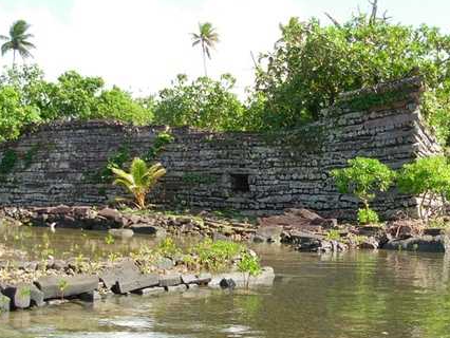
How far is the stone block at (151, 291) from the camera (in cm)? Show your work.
Opposite edges: (137, 293), (165, 289)
True size ≈ 35.1 cm
Size in the image = √((165 − 137)² + (293 − 289)²) = 28 px
Focal length ≈ 690 px
Distance = focal length × true size ÷ size in the image = 690 × 35.1 ÷ 28 = 865.0 cm
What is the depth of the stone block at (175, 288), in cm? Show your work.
Opposite edges: (167, 291), (187, 287)
True size ≈ 26.8 cm
Size in the image = √((187 − 167)² + (291 − 287)²) = 20 px
Distance = focal length × true size ÷ size in the image = 690 × 26.8 ÷ 20 = 924.6 cm
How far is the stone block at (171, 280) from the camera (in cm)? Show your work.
Opposite edges: (158, 281), (181, 279)
True size ≈ 29.8 cm
Size in the image = √((181 − 158)² + (281 − 279)²) = 23 px
Distance = focal length × true size ÷ size in the image = 690 × 29.8 ÷ 23 = 894.0 cm
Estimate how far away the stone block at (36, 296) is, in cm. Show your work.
Opposite edges: (33, 283), (33, 306)
True size ≈ 24.7 cm
Size in the image = 306 − 283 = 23 px
Distance = focal length × true size ÷ size in the image = 690 × 24.7 ÷ 23 = 741.0 cm
